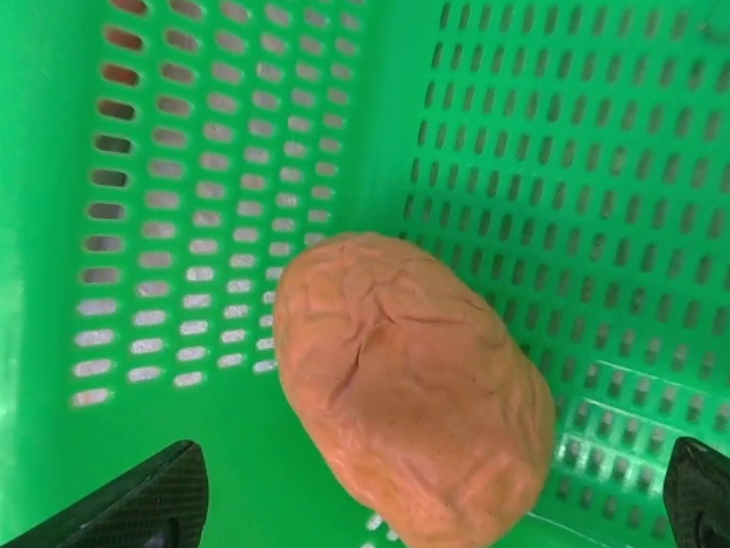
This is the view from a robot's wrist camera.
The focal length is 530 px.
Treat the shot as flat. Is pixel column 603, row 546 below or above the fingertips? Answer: In the shot, pixel column 603, row 546 is below the fingertips.
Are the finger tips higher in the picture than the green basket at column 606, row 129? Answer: No.
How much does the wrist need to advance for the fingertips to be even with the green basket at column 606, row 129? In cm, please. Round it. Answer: Counting only the direction the gripper points, the green basket at column 606, row 129 is ahead of the jaw tips by 7 centimetres.
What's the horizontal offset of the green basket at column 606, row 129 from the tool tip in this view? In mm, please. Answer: Centering the tool tip on the green basket at column 606, row 129 calls for a sideways translation of 46 millimetres to the right.
